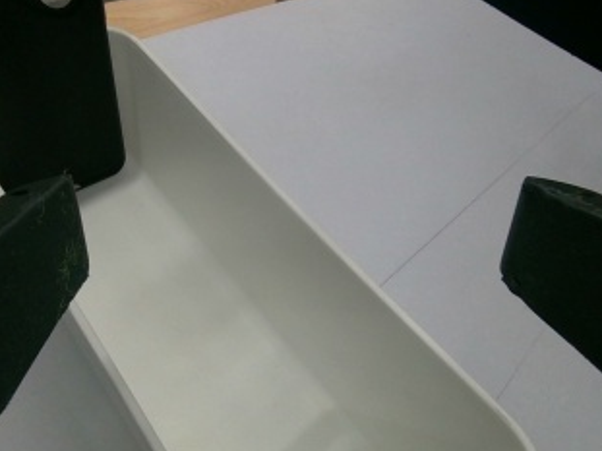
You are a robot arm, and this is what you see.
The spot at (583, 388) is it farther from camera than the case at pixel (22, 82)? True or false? true
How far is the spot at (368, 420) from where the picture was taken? approximately 20.6cm
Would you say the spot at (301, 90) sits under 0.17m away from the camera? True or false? false
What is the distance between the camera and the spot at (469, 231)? approximately 33.2cm
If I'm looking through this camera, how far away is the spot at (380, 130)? approximately 37.8cm
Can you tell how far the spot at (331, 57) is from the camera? approximately 43.0cm
